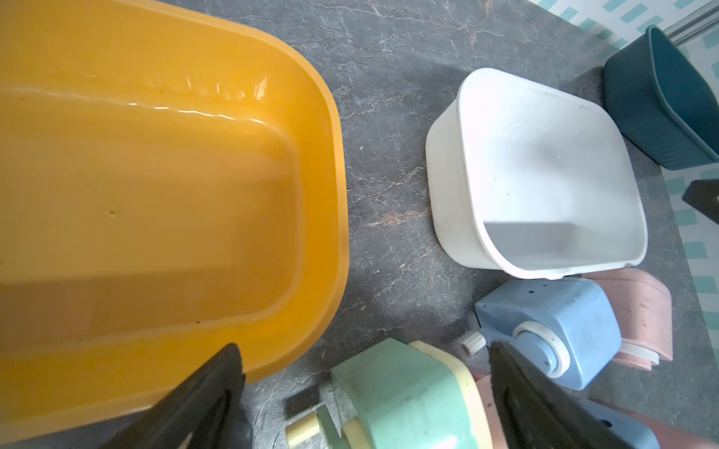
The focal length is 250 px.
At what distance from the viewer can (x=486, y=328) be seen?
23.0cm

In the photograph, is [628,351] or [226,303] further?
[628,351]

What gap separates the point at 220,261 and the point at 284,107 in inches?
4.22

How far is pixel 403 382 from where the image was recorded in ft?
0.420

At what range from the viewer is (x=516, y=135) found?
0.295m

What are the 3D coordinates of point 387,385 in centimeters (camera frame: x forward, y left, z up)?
(12.9, -1.3, -8.1)

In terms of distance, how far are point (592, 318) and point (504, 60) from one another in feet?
1.017

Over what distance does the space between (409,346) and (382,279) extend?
5.4cm

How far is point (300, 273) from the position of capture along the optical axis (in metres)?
0.177

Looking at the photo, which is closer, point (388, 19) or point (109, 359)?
point (109, 359)

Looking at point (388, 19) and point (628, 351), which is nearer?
point (628, 351)

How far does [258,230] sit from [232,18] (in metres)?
0.163

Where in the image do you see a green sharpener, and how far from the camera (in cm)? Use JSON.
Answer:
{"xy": [405, 392], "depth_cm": 12.1}

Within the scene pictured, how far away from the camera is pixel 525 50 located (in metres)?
0.361

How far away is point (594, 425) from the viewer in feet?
0.171

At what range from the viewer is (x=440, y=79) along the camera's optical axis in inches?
11.01

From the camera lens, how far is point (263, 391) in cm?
16.1

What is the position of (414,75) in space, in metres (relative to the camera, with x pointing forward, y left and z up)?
(0.266, -0.055, 0.141)
